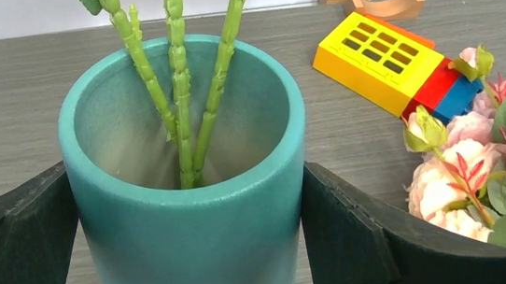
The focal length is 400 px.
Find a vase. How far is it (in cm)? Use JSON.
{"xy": [194, 248], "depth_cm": 9.5}
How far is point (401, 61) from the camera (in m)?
0.365
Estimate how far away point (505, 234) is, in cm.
22.5
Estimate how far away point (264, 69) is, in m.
0.123
